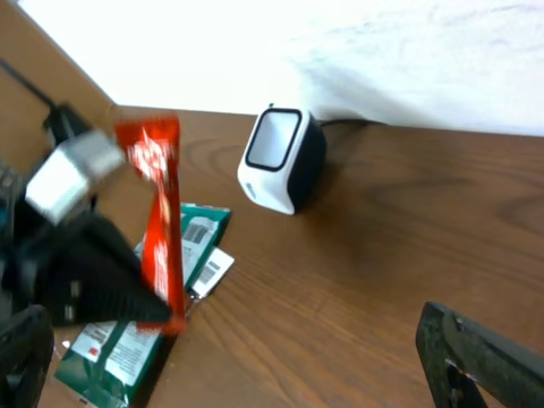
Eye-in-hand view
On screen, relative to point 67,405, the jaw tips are higher.
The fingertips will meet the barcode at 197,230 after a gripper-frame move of 1.8 inches left, 7.5 inches down and 15.8 inches forward.
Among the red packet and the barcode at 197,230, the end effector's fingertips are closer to the red packet.
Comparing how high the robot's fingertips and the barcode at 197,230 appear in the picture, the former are lower.
